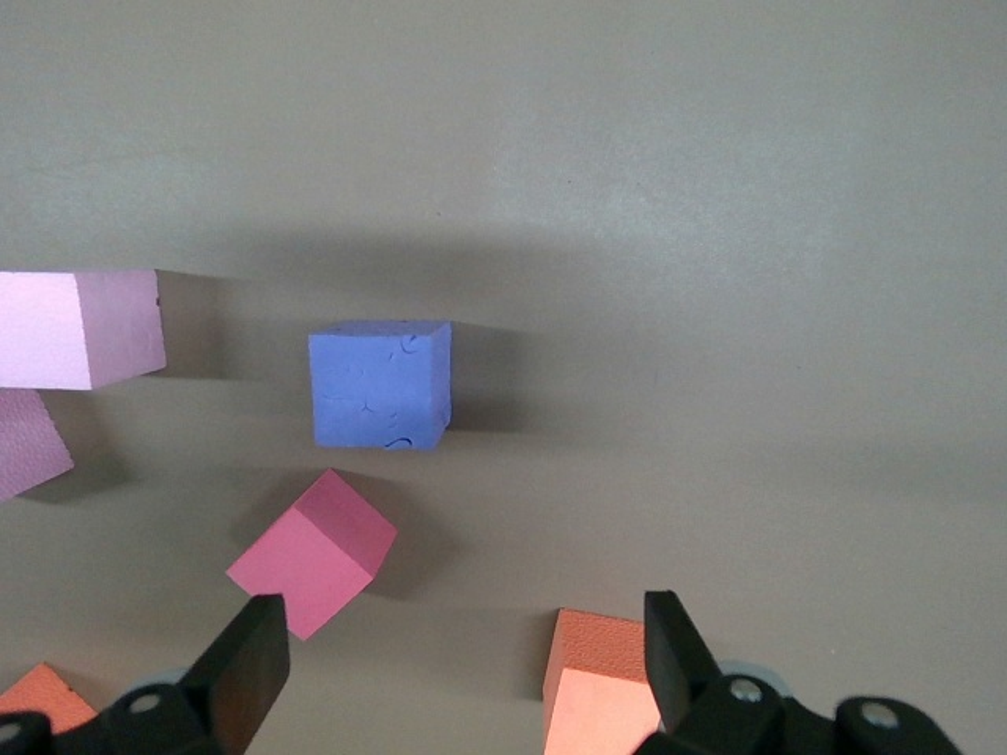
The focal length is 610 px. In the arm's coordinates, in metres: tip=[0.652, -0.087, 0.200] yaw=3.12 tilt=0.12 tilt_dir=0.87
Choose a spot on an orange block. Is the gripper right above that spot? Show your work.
Orange block: at (606, 692)
Where the gripper would land: (511, 408)
Error right in the picture ≈ 0.054 m
Error up in the picture ≈ -0.149 m
Picture right, in the arm's axes = (cos(yaw), sin(yaw)) = (cos(3.12), sin(3.12)) = (-1.000, 0.022)
Picture up, in the arm's axes = (-sin(yaw), cos(yaw)) = (-0.022, -1.000)
Move = error right · picture right + error up · picture up = 0.054 · (-1.000, 0.022) + (-0.149) · (-0.022, -1.000) = (-0.051, 0.150) m
New position = tip + move = (0.652, -0.087) + (-0.051, 0.150) = (0.601, 0.063) m
Distance to move = √((-0.051)² + 0.150²) = 0.158 m
Lined up (within 0.02 m)? 0.158 ≥ 0.02, so no
